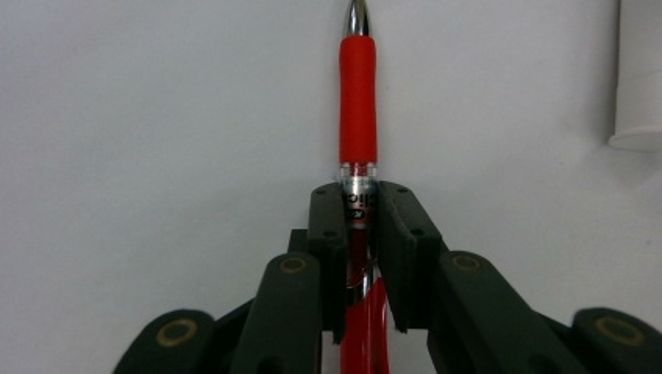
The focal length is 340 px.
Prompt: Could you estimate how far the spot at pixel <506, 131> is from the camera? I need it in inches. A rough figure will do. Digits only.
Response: 4

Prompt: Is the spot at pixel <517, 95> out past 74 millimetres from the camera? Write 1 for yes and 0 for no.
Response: 1

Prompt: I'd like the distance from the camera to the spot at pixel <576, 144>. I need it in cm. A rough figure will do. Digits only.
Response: 11

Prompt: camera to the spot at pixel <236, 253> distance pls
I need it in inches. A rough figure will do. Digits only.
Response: 4

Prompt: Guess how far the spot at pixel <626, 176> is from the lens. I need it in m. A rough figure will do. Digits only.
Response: 0.11

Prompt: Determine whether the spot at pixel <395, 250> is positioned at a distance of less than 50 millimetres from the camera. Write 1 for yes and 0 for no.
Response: 0

